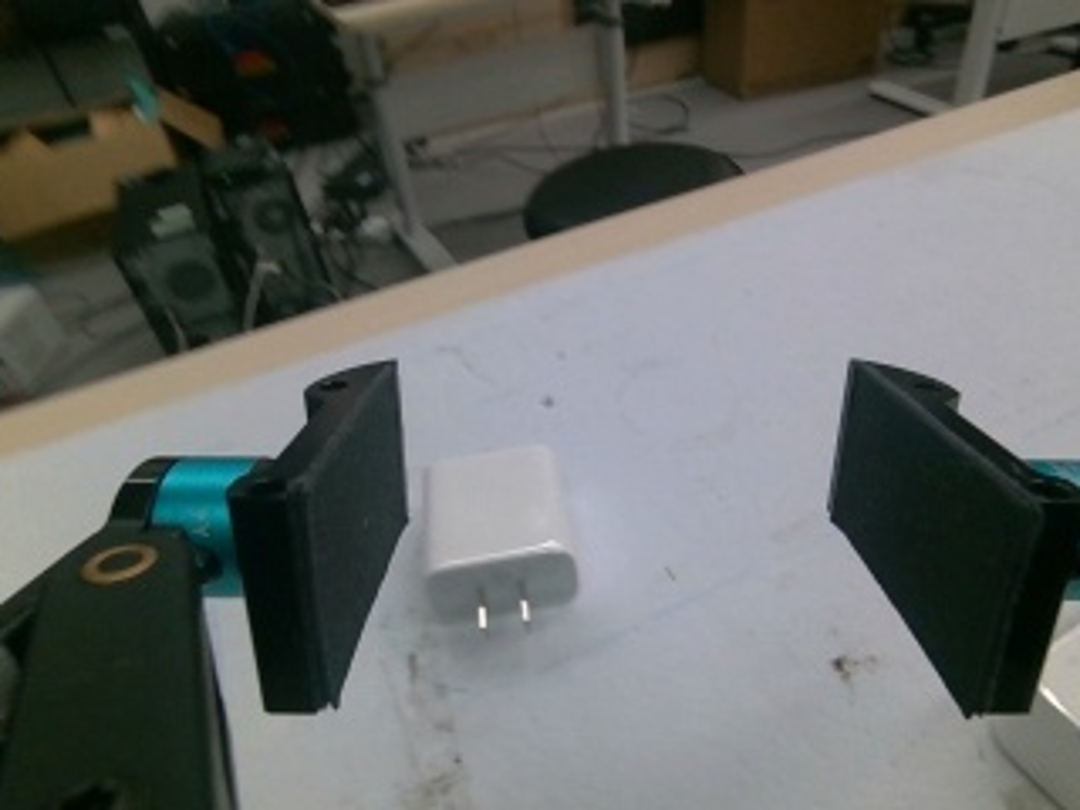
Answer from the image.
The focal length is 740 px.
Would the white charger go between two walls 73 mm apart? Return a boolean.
True
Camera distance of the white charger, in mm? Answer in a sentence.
I'd say 228 mm.
